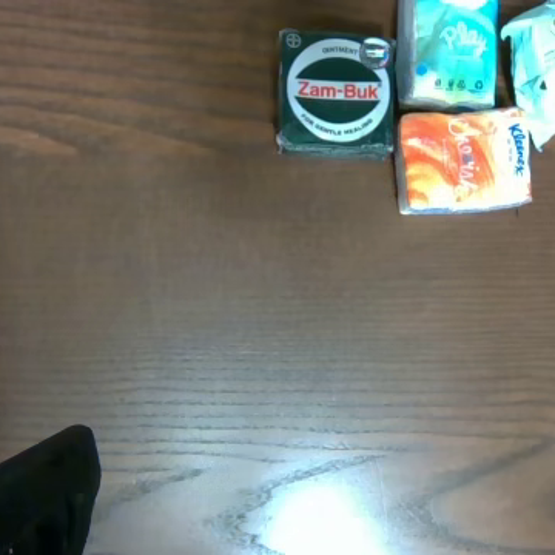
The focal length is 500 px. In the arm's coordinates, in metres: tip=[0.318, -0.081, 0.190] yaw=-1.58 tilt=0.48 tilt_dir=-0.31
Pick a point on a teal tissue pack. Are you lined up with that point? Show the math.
Teal tissue pack: pixel (446, 37)
Going straight down, the gripper lands at: (283, 335)
Gap right in the picture ≈ 0.082 m
Gap up in the picture ≈ 0.164 m
Picture right, in the arm's axes = (cos(yaw), sin(yaw)) = (cos(-1.58), sin(-1.58)) = (-0.009, -1.000)
Picture up, in the arm's axes = (-sin(yaw), cos(yaw)) = (1.000, -0.009)
Move = gap right × picture right + gap up × picture up = 0.082 × (-0.009, -1.000) + 0.164 × (1.000, -0.009) = (0.163, -0.083) m
Goal = tip + move = (0.318, -0.081) + (0.163, -0.083) = (0.481, -0.164) m
Distance to move = √(0.163² + (-0.083)²) = 0.183 m
Lined up (within 0.02 m)? 0.183 ≥ 0.02, so no
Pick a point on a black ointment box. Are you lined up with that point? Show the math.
Black ointment box: pixel (336, 63)
Going straight down, the gripper lands at: (283, 335)
Gap right in the picture ≈ 0.025 m
Gap up in the picture ≈ 0.149 m
Picture right, in the arm's axes = (cos(yaw), sin(yaw)) = (cos(-1.58), sin(-1.58)) = (-0.009, -1.000)
Picture up, in the arm's axes = (-sin(yaw), cos(yaw)) = (1.000, -0.009)
Move = gap right × picture right + gap up × picture up = 0.025 × (-0.009, -1.000) + 0.149 × (1.000, -0.009) = (0.149, -0.026) m
Goal = tip + move = (0.318, -0.081) + (0.149, -0.026) = (0.467, -0.107) m
Distance to move = √(0.149² + (-0.026)²) = 0.151 m
Lined up (within 0.02 m)? 0.151 ≥ 0.02, so no
